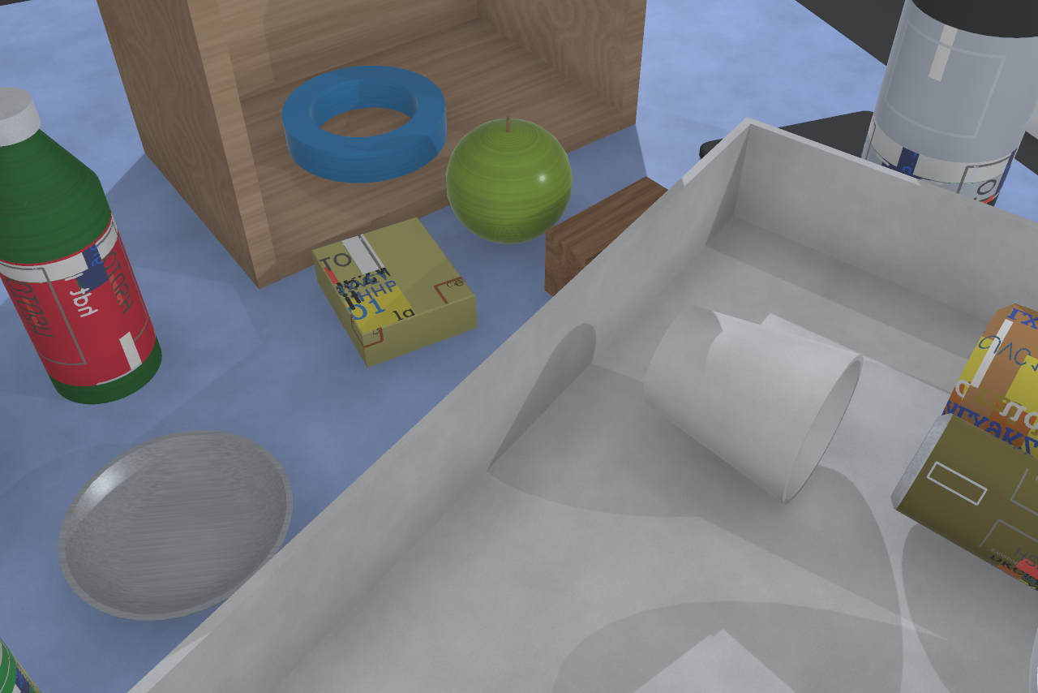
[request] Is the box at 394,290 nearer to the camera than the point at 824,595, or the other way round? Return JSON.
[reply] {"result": "point at 824,595"}
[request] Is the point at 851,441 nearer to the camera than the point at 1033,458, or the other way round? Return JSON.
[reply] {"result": "point at 1033,458"}
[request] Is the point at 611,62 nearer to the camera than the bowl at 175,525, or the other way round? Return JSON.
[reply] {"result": "bowl at 175,525"}
